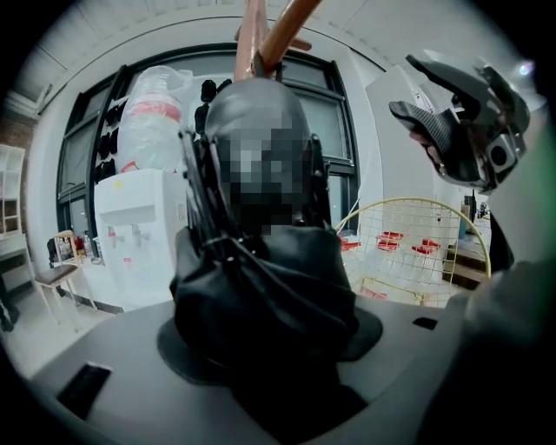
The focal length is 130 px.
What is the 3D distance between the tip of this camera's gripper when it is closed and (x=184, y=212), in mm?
479

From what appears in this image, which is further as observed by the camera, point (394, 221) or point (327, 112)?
point (327, 112)

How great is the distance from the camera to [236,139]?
0.286ft

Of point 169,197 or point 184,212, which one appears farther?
point 184,212

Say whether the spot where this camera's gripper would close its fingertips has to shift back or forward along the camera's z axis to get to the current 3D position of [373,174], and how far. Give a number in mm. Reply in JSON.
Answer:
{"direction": "forward", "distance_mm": 862}

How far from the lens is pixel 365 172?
1050 millimetres

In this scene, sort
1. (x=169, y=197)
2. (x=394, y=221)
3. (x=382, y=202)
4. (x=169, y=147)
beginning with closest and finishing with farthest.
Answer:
(x=169, y=197), (x=169, y=147), (x=382, y=202), (x=394, y=221)

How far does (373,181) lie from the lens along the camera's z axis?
0.98m

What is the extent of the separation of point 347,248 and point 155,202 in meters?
0.82

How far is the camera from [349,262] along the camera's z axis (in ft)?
1.86

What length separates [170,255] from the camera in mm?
311

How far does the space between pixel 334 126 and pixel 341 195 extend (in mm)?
740

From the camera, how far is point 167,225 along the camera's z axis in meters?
0.31

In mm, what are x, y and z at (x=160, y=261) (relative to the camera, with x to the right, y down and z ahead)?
(-342, 116, 304)

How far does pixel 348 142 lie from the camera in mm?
1098

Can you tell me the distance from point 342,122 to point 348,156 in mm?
382

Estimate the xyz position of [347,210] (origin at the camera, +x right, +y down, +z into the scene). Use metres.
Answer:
(0.754, -0.121, 1.302)

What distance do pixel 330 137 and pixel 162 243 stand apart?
1490mm

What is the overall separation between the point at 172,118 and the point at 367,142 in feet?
4.65

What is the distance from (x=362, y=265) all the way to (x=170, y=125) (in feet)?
3.23

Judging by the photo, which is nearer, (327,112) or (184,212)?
(184,212)

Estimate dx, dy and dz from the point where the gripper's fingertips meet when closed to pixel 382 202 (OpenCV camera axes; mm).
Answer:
(448, -139, 361)

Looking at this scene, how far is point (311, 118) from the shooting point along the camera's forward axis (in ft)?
3.46

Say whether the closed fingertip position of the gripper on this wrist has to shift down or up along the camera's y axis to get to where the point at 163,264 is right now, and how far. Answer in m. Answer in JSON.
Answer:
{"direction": "down", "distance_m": 0.073}

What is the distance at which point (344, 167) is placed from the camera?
1116mm

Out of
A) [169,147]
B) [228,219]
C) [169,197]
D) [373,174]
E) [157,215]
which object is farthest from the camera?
[373,174]

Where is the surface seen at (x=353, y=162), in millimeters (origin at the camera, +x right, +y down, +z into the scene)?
(754, -582, 1123)
